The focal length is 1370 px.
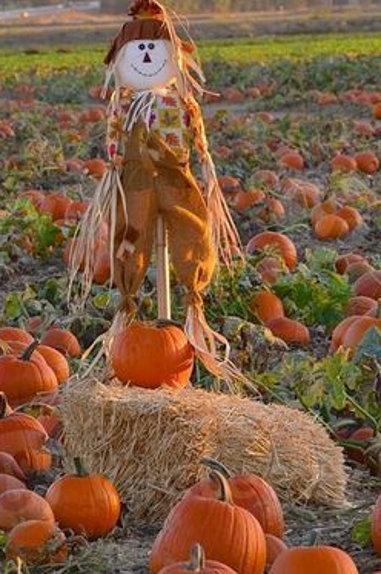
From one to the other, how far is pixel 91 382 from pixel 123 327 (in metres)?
0.24

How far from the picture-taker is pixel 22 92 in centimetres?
2830

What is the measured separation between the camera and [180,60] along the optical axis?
15.0ft

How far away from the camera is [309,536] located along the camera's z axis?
3963 mm

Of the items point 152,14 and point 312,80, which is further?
point 312,80

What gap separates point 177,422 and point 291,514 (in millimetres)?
473

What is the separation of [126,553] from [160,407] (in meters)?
0.49

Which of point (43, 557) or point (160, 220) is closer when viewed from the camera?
point (43, 557)

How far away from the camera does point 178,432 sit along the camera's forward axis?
169 inches

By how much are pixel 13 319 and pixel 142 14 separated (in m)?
2.90

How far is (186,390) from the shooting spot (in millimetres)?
4532

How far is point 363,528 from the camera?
3972 millimetres

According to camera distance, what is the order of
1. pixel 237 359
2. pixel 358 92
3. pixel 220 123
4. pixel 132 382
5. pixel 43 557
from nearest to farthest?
pixel 43 557 < pixel 132 382 < pixel 237 359 < pixel 220 123 < pixel 358 92

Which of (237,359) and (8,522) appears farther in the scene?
(237,359)

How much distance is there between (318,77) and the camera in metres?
25.1

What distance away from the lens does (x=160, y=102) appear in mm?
4602

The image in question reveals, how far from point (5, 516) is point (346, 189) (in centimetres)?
673

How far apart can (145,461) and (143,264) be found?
2.31ft

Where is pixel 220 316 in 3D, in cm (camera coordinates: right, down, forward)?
(15, 15, 682)

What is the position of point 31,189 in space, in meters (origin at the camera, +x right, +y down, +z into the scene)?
(-1.41, -0.86, 12.09)

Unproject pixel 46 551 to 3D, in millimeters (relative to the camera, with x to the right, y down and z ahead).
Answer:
(-401, 740, 3865)

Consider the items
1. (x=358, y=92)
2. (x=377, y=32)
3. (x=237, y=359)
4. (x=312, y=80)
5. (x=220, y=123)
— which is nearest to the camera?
(x=237, y=359)

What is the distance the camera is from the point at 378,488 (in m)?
4.72
